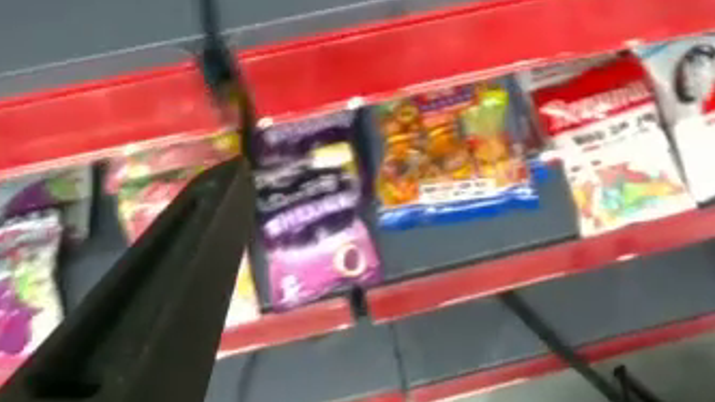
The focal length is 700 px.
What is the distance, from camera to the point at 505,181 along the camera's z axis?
26.21 inches

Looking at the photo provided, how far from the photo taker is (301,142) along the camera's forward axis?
0.719 meters

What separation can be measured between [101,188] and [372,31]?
521 millimetres

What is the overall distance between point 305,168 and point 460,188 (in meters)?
0.155

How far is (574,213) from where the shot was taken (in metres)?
0.670

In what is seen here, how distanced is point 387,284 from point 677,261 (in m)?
0.544

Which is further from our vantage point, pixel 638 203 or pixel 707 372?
pixel 707 372

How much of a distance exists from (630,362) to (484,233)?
524 millimetres

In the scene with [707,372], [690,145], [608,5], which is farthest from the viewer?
[707,372]

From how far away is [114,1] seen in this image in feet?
1.125

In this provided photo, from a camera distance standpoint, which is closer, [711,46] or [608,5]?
[608,5]

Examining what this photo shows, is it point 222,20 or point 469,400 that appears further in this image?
point 469,400

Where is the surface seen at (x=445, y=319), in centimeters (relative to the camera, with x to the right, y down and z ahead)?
(13.2, 17.7, 103.1)

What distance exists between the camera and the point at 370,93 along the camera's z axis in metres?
0.338

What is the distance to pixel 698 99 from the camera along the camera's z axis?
65.8 centimetres

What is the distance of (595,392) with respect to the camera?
1.036 m

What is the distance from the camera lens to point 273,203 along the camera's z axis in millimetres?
710

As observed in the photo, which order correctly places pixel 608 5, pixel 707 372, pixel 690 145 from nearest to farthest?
1. pixel 608 5
2. pixel 690 145
3. pixel 707 372

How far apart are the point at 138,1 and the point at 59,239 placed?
449 millimetres

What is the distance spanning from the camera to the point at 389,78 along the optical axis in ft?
1.090

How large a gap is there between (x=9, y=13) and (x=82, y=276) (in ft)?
1.491

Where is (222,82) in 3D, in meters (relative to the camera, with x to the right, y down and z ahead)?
(-0.060, -0.053, 0.335)

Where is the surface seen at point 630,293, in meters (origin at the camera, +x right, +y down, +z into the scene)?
(0.401, 0.138, 0.983)
